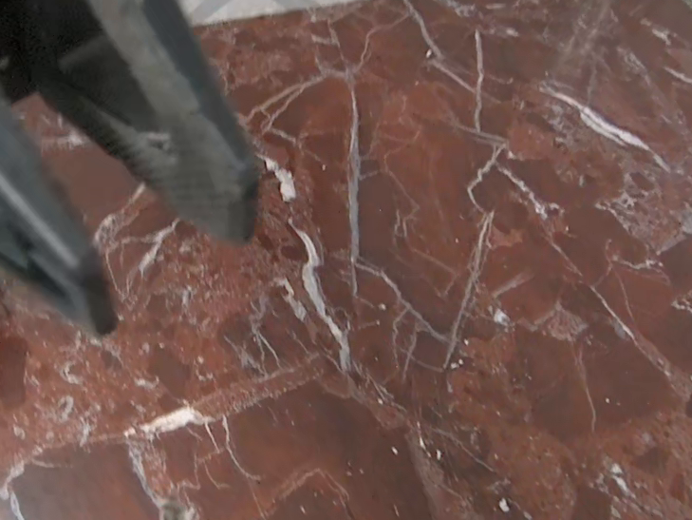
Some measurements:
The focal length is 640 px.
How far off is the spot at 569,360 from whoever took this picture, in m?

0.456 metres

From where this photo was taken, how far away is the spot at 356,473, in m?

0.386 metres

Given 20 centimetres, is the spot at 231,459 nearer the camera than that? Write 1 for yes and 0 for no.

0

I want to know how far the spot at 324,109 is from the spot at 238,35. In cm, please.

13.1 centimetres

